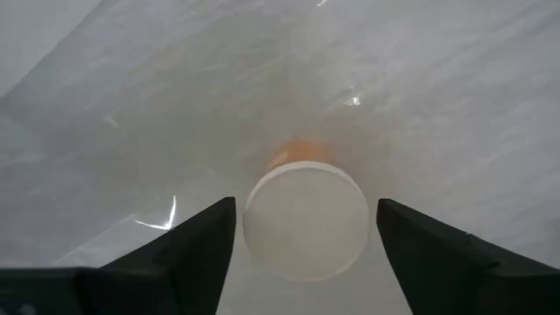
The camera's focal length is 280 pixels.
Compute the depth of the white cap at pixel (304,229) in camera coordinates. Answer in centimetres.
11.6 centimetres
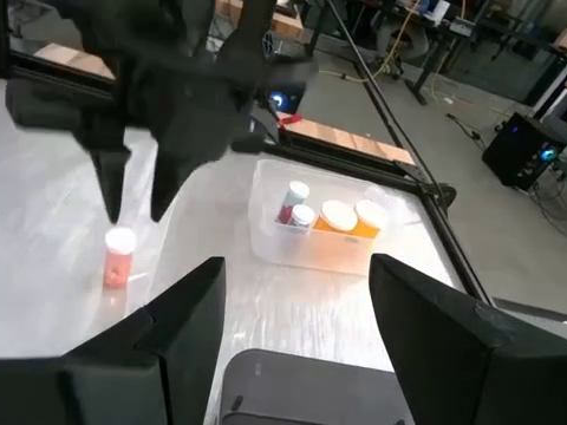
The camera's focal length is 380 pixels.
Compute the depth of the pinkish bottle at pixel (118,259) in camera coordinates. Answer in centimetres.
33.0 centimetres
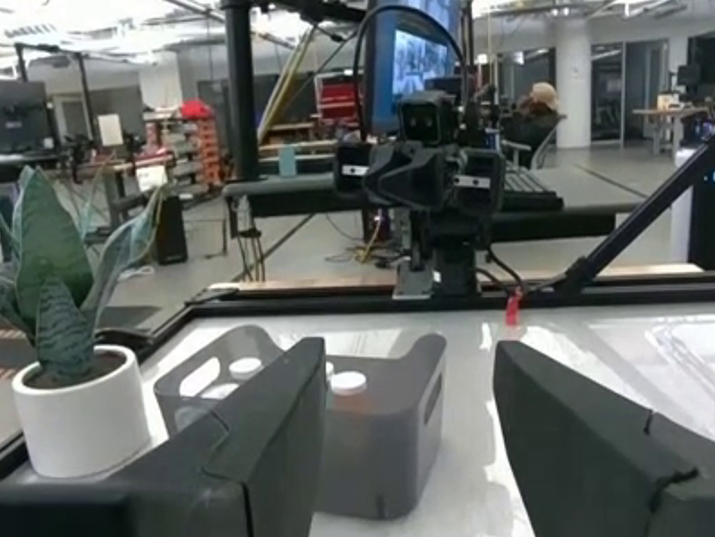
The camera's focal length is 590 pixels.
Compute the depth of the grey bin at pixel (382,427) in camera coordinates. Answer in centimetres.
34.3 centimetres
